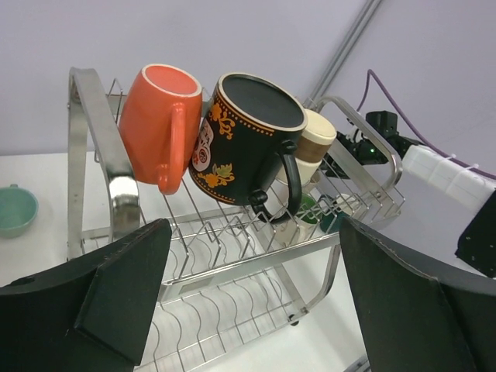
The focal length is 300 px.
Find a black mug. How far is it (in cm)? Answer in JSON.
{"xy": [253, 124], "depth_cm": 27.4}
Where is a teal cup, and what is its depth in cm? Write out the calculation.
Position in the image: (18, 201)
Edges: (18, 187), (18, 235)
Apparent size = 235 - 187 = 48 px
True size ≈ 8.9 cm
Distance = focal length * true size / apparent size = 300 * 8.9 / 48 = 55.6 cm
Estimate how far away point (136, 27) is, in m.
0.599
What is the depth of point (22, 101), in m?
0.596
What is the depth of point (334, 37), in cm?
90.2
